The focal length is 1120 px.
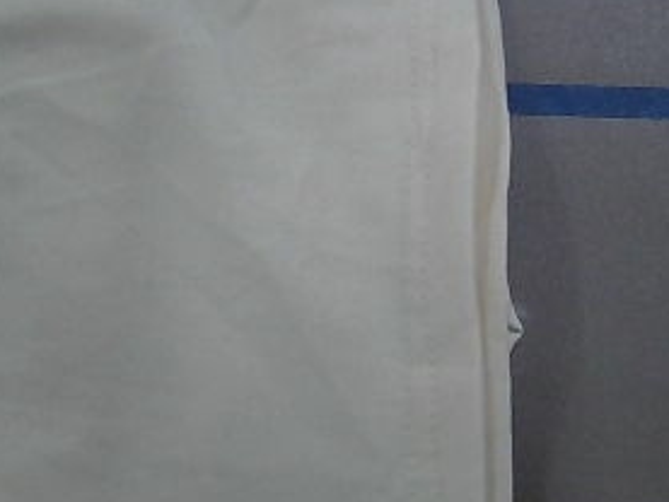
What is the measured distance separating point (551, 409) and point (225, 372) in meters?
0.084

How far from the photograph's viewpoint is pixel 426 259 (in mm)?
298

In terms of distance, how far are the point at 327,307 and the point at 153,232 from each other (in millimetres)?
50

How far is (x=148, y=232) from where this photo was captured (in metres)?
0.304

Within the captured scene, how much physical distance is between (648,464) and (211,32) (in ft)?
0.558

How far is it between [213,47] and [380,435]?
0.120 metres

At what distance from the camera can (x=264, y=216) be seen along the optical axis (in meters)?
0.303

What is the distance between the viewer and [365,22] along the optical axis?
32.2 centimetres

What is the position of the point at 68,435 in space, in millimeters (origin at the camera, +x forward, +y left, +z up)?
(286, 64, -45)

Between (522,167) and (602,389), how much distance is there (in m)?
0.066

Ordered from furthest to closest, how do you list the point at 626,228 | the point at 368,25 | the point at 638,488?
the point at 368,25 > the point at 626,228 > the point at 638,488

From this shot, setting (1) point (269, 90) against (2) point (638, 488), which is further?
(1) point (269, 90)

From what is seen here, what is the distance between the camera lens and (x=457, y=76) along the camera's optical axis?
12.31 inches

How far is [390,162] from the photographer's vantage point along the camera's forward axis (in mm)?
308

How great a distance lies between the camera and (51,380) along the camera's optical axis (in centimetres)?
28.9

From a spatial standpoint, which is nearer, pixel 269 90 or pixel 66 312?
pixel 66 312

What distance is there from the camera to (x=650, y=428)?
0.928 feet

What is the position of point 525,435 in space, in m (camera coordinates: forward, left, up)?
(0.285, -0.049, -0.048)

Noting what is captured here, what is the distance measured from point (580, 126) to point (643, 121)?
18 mm

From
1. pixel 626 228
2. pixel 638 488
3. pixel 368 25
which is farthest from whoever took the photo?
pixel 368 25

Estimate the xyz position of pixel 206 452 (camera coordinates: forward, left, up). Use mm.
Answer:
(284, 31, -50)

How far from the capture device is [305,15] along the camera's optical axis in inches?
12.77

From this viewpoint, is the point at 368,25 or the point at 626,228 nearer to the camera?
the point at 626,228
